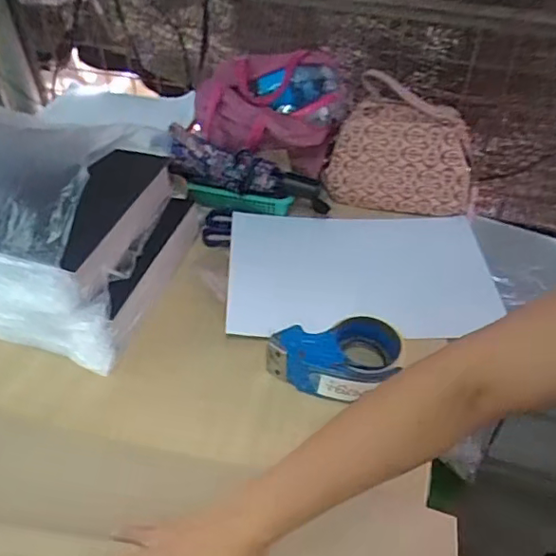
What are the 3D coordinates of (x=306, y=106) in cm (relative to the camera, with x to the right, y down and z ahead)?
(4.8, -28.5, 92.2)

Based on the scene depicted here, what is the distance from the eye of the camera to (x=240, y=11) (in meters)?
0.955

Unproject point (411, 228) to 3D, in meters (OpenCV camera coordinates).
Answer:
(0.233, -0.087, 0.967)

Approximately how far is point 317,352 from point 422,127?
431 millimetres

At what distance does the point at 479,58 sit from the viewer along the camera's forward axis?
0.941 m

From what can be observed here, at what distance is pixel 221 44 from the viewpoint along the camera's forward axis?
1.028 m

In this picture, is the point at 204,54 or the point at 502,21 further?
the point at 204,54

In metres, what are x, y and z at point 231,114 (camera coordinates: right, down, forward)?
(-0.077, -0.273, 0.925)

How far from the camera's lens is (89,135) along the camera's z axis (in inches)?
31.23

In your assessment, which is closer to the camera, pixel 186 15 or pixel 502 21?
pixel 502 21

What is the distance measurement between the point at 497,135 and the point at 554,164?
125 millimetres

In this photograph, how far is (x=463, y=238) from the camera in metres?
0.991

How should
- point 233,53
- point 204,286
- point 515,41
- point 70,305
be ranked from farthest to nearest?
point 233,53, point 515,41, point 204,286, point 70,305

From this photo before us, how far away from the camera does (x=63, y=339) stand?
2.311 feet

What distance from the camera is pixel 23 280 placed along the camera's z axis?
0.657 meters

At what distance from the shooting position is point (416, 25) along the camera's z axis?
3.010 ft

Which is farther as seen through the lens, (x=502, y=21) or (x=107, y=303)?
(x=502, y=21)

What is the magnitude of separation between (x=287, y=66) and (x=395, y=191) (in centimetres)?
28.4

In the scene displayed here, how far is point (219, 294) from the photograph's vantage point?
2.645 feet

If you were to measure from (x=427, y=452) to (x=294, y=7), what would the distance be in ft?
2.507

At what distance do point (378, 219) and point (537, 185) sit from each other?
354mm

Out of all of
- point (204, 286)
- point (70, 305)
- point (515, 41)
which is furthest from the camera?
point (515, 41)

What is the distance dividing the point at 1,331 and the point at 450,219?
2.376 feet
